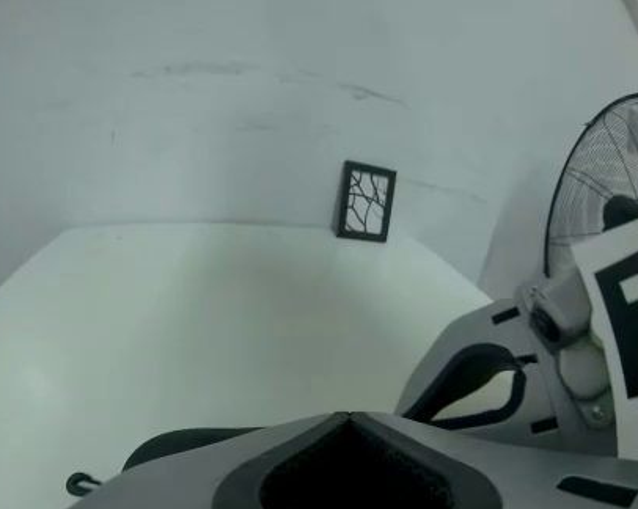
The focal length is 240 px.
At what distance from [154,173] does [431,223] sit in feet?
2.01

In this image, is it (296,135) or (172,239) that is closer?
(172,239)

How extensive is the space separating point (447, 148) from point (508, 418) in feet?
1.84

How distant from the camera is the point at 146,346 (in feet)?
0.61

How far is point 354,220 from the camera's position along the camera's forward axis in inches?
19.06

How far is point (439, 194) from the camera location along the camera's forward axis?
534mm

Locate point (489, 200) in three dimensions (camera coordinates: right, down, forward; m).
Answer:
(0.466, -0.167, 0.569)

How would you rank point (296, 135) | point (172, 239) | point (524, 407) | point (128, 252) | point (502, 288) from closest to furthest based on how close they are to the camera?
point (524, 407), point (128, 252), point (172, 239), point (296, 135), point (502, 288)

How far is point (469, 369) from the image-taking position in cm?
12.4

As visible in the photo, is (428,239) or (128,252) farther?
(428,239)

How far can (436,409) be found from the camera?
12.6cm

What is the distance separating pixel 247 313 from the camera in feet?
0.82

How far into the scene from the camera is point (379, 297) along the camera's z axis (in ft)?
1.03

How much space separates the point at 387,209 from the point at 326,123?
210mm

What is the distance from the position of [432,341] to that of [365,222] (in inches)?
11.80

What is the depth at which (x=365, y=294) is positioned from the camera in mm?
316

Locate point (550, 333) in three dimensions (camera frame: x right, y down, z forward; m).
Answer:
(0.108, 0.033, 0.077)

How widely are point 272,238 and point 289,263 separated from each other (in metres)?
0.09

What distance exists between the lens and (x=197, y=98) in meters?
0.37

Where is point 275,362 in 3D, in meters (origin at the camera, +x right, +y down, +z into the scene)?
(-0.040, 0.095, 0.197)

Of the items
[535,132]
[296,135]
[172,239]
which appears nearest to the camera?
[172,239]

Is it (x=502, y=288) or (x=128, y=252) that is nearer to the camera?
(x=128, y=252)

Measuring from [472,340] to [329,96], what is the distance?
45.6cm
